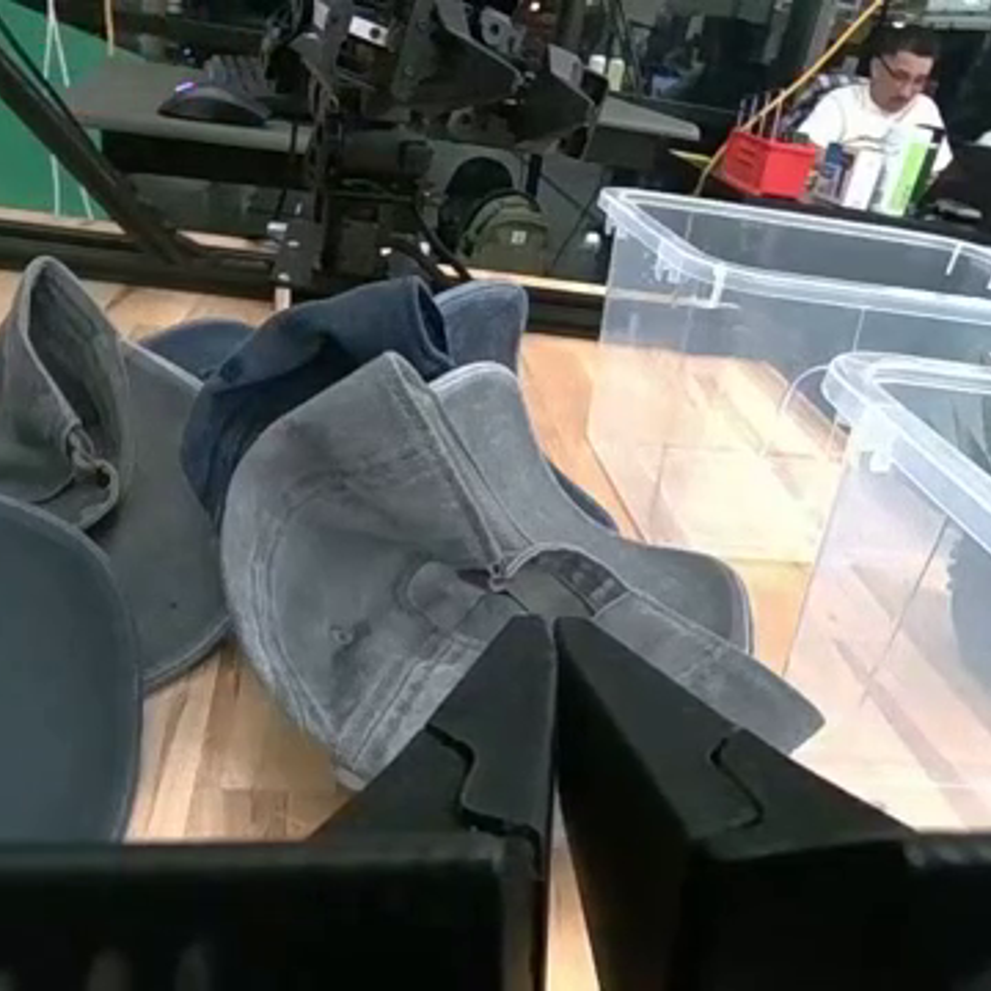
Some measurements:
What forward advance puts the fingertips level with the fabric at (x=447, y=331), in centimetres?
Answer:
25.5 cm ahead.
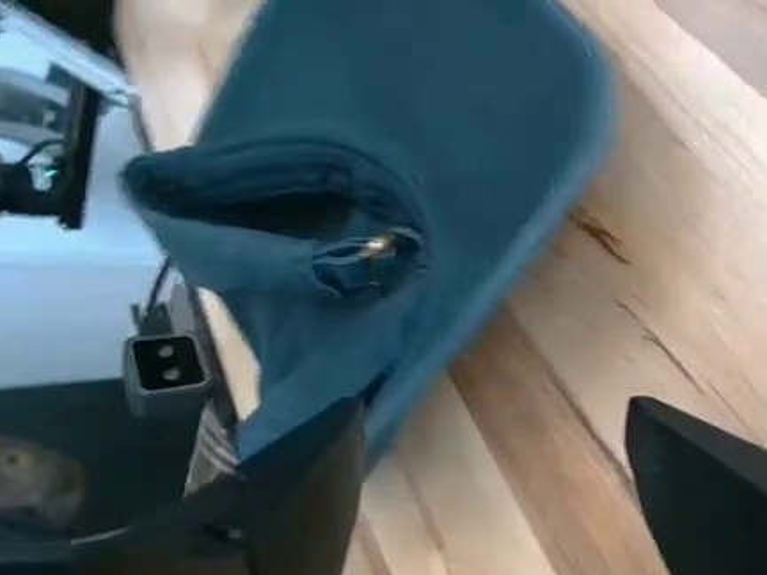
What forward advance puts the fingertips level with the fabric at (x=363, y=201), in centimetres?
Answer:
14.1 cm ahead.
